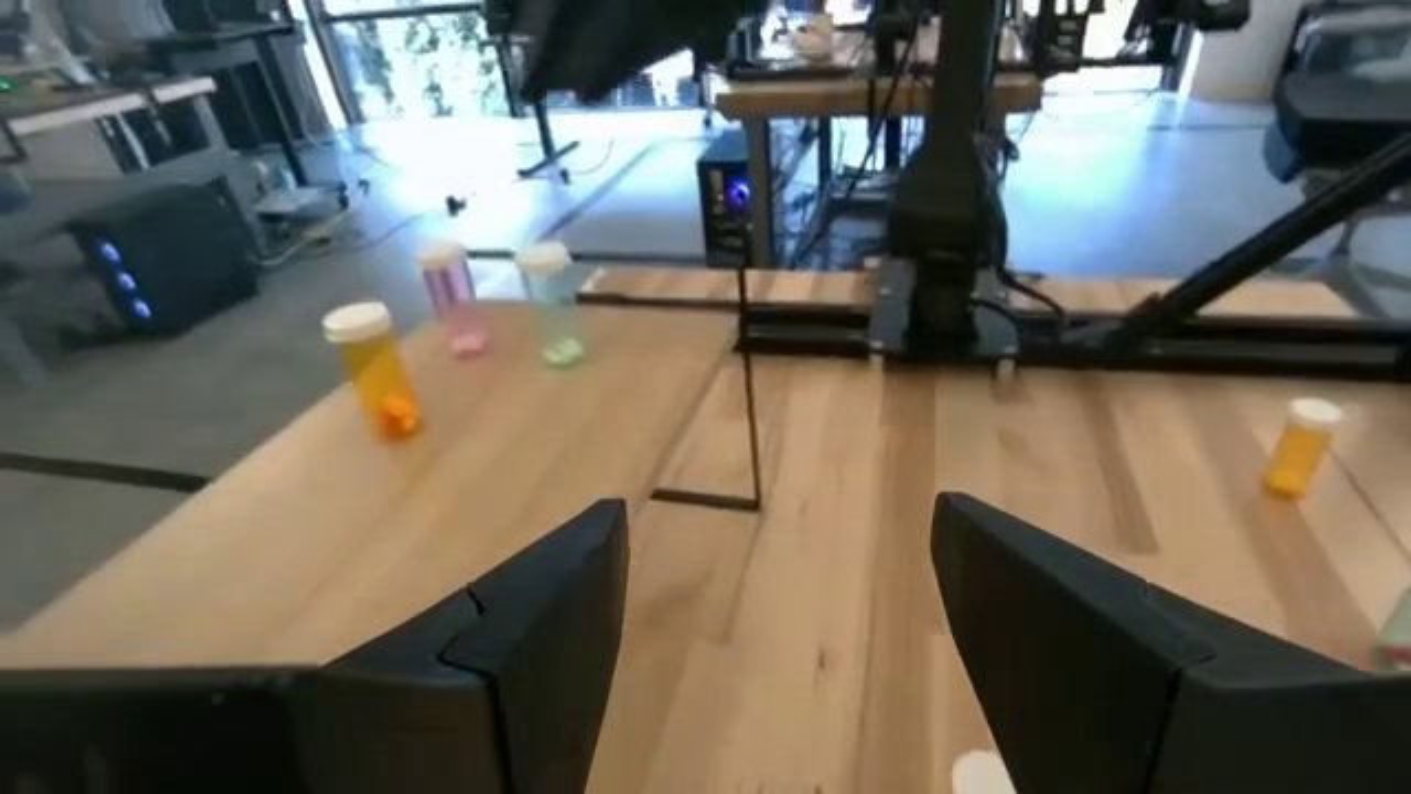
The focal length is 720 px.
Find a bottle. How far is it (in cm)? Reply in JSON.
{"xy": [448, 279], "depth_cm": 40.0}
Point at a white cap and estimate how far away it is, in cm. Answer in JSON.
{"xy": [356, 320], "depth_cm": 32.5}
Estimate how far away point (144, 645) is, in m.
0.246
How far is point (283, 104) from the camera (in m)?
3.841
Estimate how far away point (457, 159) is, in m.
4.629
